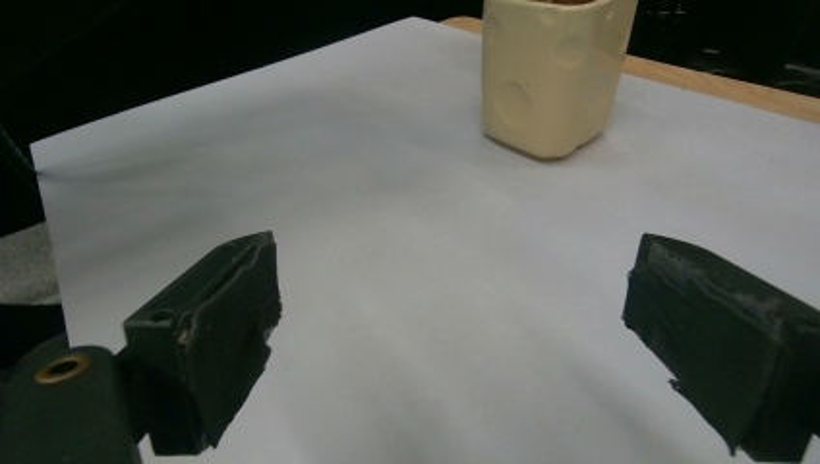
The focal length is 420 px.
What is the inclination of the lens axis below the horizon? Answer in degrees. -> 42°
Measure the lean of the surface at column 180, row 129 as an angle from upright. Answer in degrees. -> 90°
